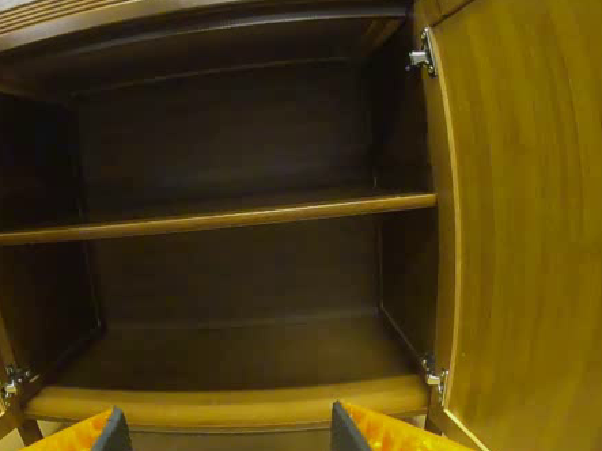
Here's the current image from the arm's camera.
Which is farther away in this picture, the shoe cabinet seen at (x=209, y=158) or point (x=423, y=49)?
The shoe cabinet seen at (x=209, y=158) is deeper.

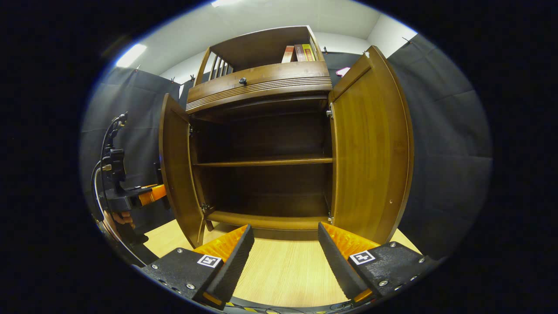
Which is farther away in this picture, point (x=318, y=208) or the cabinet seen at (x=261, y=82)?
Point (x=318, y=208) is deeper.

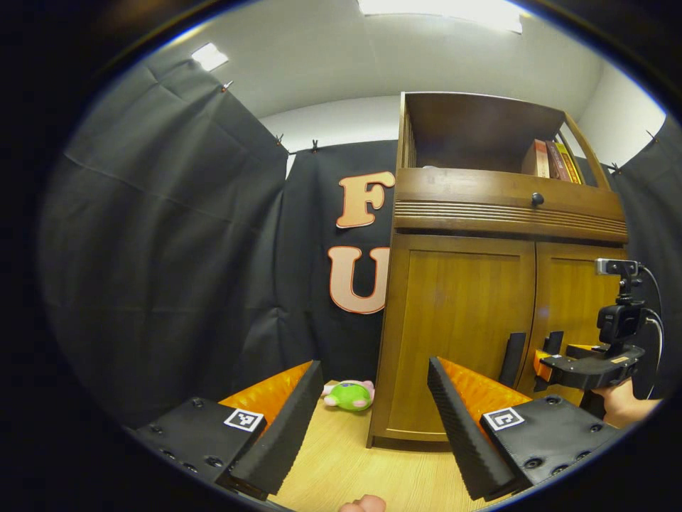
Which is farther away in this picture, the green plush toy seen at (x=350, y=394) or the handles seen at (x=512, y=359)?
The green plush toy is deeper.

